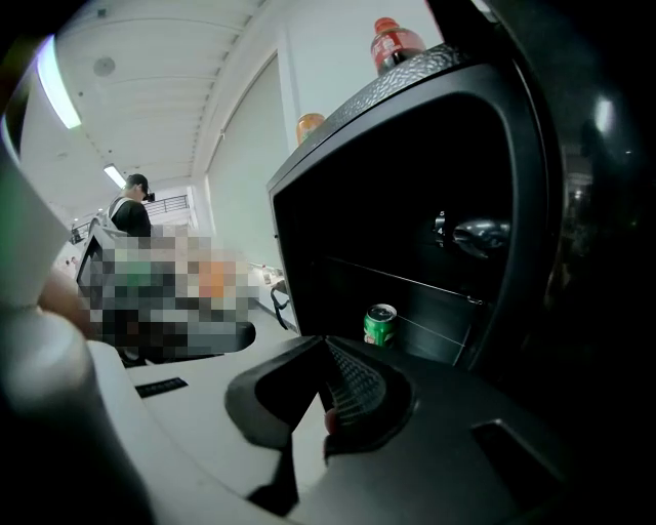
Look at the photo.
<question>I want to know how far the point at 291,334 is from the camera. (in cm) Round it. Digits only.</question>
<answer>133</answer>
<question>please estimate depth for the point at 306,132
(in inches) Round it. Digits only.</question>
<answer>9</answer>
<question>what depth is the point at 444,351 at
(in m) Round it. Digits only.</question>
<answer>0.34</answer>
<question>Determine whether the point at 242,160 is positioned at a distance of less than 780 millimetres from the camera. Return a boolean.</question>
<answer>False</answer>
